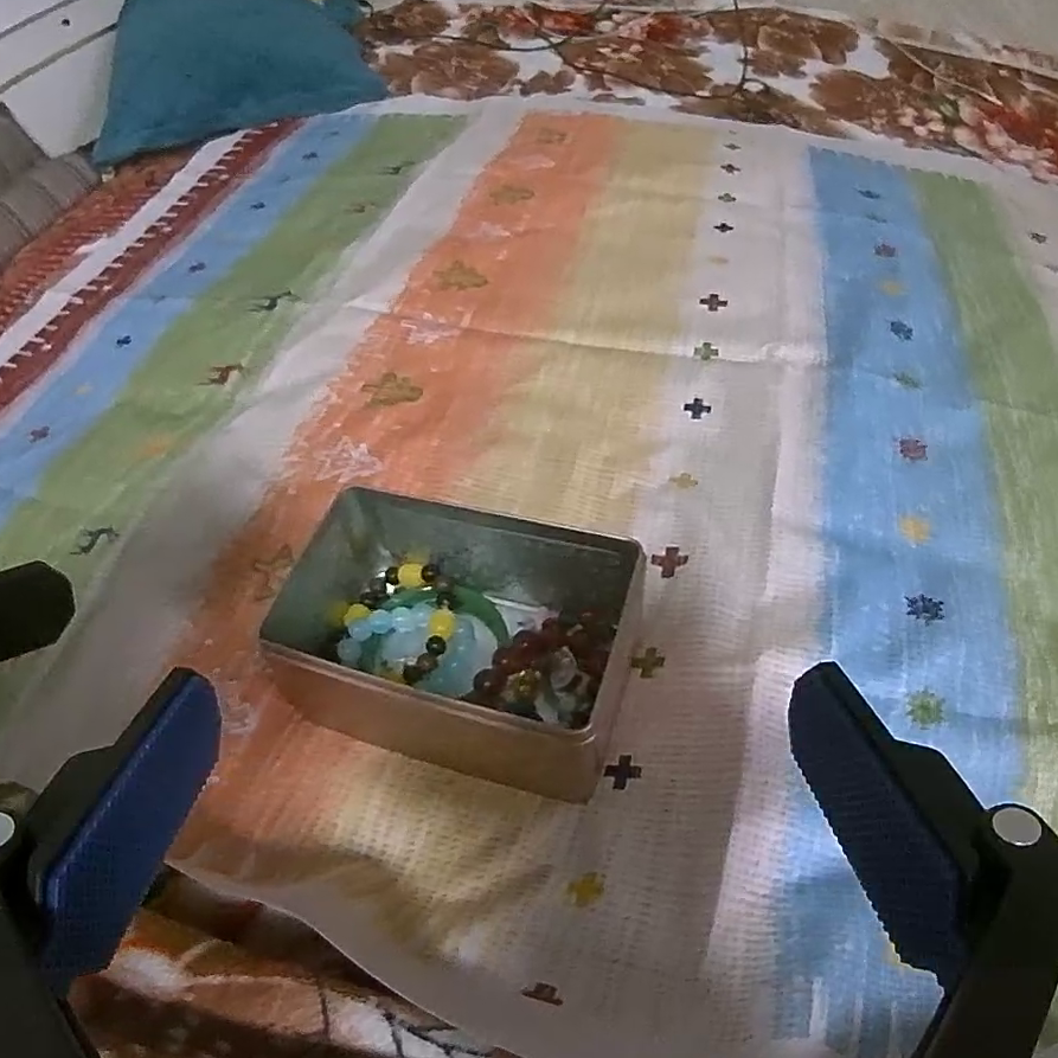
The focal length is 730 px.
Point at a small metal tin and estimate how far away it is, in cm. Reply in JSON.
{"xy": [501, 555], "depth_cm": 32.7}
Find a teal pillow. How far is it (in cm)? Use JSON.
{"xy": [224, 36], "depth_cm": 78.2}
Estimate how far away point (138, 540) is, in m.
0.387
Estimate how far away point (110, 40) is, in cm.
90.4
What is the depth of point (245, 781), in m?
0.289
